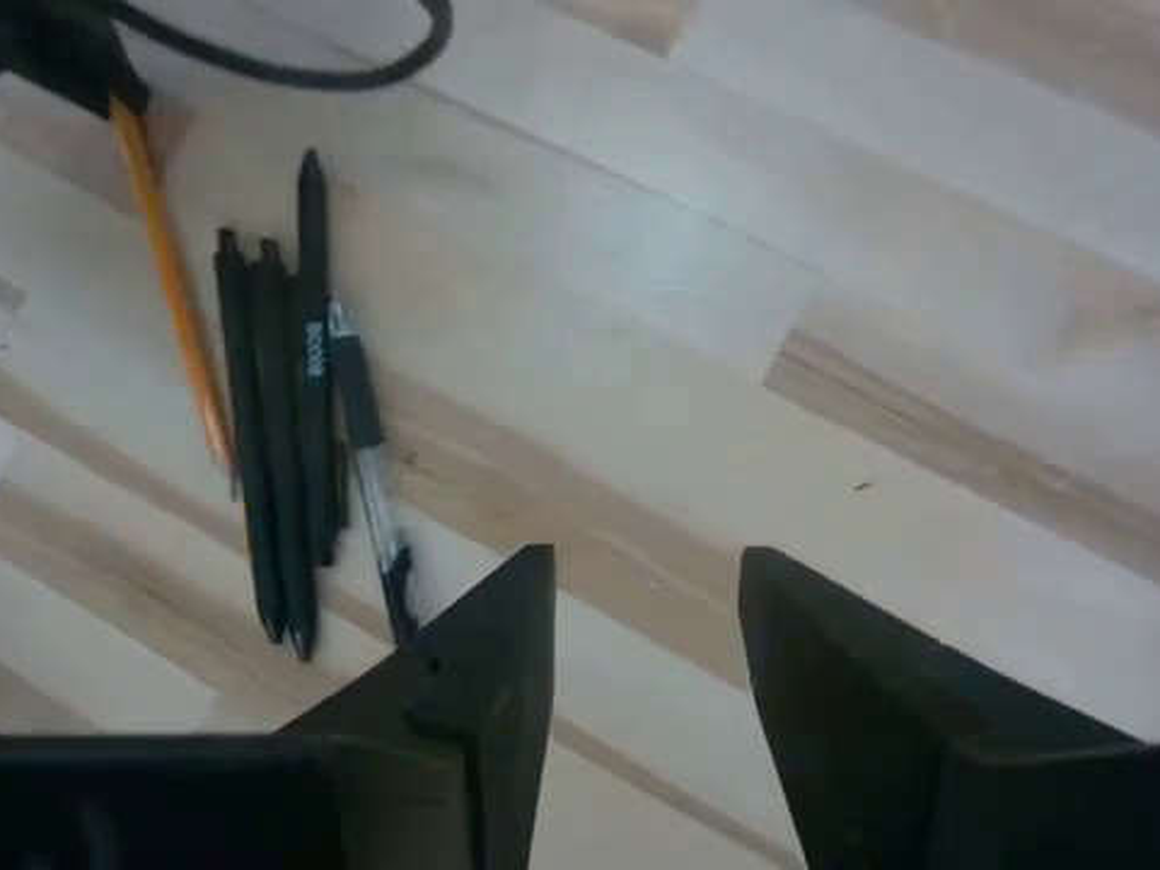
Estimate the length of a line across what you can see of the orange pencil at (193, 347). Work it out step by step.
Physical span ≈ 14.5 cm
Edges: (121, 105), (233, 480)
Span in the image = √((233 − 121)² + (480 − 105)²) = 391 px
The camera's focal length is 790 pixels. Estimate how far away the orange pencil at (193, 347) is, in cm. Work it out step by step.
Depth = focal length × physical span ÷ span in the image = 790 × 14.5 ÷ 391 = 29.3 cm
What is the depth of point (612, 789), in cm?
25.4
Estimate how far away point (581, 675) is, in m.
0.26
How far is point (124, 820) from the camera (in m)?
0.04
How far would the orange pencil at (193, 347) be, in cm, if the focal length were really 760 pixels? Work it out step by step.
Depth = focal length × physical span ÷ span in the image = 760 × 14.5 ÷ 391 = 28.2 cm
